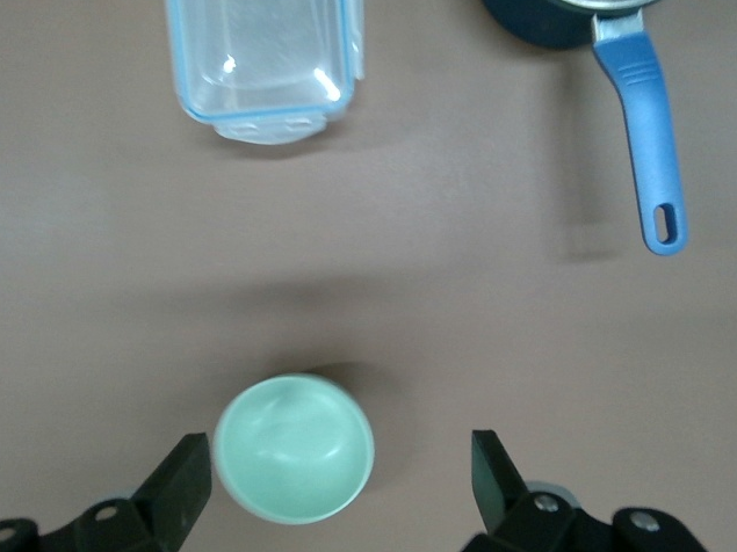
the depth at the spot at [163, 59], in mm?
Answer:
399 mm.
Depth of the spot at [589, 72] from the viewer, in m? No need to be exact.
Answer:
Roughly 0.39 m from the viewpoint.
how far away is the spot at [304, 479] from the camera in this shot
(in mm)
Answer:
Roughly 423 mm from the viewpoint.
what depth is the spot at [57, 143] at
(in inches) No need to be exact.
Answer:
Looks like 16 in.
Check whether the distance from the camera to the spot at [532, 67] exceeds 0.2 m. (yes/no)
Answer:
yes
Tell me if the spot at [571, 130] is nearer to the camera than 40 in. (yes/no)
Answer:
yes
